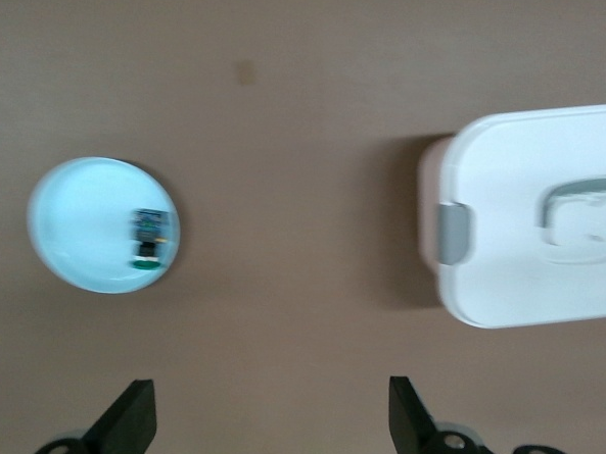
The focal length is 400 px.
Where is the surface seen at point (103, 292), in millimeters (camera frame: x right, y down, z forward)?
(-274, 90, 537)

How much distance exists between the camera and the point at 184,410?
604 mm

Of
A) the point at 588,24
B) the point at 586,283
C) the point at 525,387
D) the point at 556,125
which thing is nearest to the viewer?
the point at 556,125

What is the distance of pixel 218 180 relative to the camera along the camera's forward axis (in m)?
0.538

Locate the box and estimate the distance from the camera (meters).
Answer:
(542, 232), 0.424 meters

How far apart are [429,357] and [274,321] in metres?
0.252

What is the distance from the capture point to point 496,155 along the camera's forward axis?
1.321 ft

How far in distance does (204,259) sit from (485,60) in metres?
0.470

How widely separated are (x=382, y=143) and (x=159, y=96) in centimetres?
30.1

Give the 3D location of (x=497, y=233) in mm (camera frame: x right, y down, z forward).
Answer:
(206, 7, 421)

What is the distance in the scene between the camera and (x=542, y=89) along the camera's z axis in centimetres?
54.8

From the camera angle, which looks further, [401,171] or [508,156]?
[401,171]

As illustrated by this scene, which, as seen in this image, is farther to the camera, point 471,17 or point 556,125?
point 471,17

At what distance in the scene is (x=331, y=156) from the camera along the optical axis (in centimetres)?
54.4

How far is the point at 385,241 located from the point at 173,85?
357 mm

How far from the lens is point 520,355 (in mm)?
629

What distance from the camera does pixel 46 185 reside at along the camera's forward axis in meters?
0.508

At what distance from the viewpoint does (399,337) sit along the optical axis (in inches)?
23.88
